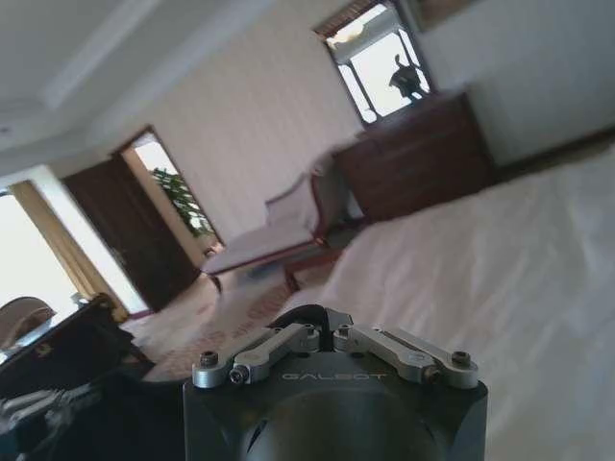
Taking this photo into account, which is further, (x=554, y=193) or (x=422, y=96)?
(x=422, y=96)

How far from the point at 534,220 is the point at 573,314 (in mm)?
474

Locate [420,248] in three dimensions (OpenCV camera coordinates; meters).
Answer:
(0.425, 0.053, 1.367)

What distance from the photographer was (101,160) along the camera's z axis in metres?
4.872

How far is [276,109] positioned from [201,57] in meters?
0.948

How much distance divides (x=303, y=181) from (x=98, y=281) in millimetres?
3065

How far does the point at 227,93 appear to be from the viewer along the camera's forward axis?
3876mm

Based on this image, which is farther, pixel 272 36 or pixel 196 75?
pixel 196 75

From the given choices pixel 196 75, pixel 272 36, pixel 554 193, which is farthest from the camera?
pixel 196 75

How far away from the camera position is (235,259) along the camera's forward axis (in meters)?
3.919

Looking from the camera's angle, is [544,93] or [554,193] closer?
[554,193]

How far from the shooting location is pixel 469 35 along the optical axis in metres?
2.891

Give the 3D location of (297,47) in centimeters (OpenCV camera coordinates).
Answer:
(-5.4, -169.3, 340.7)

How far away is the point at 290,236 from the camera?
3.514 metres

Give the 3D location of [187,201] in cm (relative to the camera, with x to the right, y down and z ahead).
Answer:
(-166.7, -46.8, 543.8)

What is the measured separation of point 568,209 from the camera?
3.726ft

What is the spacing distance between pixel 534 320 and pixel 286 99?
3.289 meters

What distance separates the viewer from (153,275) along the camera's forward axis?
16.066ft

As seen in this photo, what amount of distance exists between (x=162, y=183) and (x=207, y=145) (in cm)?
133.8

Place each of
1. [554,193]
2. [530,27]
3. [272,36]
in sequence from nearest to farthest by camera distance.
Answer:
1. [554,193]
2. [530,27]
3. [272,36]

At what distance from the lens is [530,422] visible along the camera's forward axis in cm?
63.3

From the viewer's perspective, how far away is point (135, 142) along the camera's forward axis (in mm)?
4646

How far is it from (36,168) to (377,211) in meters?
3.990
